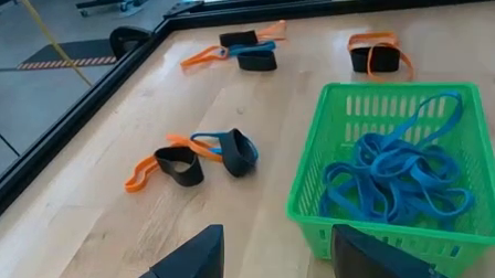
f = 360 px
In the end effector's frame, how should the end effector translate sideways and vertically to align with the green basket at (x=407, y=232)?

Right by 7.2 centimeters, down by 3.0 centimeters

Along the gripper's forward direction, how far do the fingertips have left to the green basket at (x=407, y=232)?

6.7 centimeters

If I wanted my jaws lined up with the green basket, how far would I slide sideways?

Right by 7.2 centimeters

